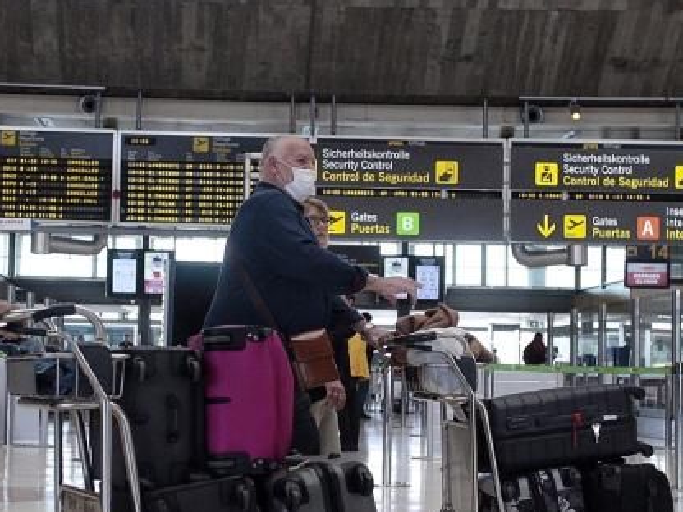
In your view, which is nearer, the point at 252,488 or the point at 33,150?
the point at 252,488

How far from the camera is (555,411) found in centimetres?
557

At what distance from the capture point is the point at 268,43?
1774cm

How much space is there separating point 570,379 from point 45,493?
9.57 metres

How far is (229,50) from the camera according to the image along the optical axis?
58.3 feet

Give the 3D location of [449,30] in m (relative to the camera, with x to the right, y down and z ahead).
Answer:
(1.32, -2.77, 17.53)

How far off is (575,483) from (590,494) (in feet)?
0.24

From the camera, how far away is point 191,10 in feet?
56.5

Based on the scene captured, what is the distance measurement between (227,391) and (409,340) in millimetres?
1539

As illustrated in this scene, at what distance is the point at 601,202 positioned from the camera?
1544cm

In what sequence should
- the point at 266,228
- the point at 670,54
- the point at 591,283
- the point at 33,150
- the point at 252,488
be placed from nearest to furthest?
the point at 252,488
the point at 266,228
the point at 33,150
the point at 670,54
the point at 591,283

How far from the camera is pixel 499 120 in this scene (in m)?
18.7

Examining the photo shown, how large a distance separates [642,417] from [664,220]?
7.61 meters

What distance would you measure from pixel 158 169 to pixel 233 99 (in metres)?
3.46

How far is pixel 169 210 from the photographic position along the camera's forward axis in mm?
15296

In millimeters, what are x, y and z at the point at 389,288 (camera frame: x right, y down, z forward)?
(168, 112, 4950)

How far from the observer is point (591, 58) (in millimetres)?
17859

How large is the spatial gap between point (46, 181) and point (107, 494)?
39.4ft

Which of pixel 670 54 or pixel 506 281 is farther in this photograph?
pixel 506 281

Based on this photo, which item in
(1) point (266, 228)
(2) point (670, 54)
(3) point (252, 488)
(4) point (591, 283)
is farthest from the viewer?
(4) point (591, 283)

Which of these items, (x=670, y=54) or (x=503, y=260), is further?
(x=503, y=260)

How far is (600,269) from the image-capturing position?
3095 centimetres

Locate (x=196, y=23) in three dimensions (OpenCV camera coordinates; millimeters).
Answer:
(-1786, -2848, 17405)
